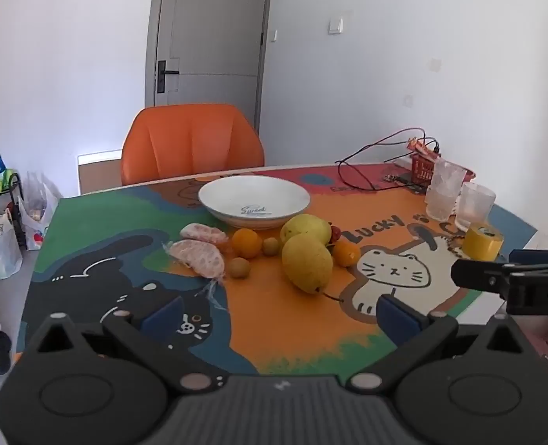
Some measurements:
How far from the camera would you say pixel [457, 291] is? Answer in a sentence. Its depth is about 364 millimeters.
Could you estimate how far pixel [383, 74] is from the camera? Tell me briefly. Approximately 1114 millimeters.
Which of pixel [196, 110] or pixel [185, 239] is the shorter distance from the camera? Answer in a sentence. Pixel [185, 239] is in front.
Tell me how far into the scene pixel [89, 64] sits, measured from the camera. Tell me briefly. 1412 millimeters.
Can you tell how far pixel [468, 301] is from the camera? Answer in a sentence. The depth is 344 millimeters.
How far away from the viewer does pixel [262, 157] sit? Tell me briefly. 963 millimeters from the camera.
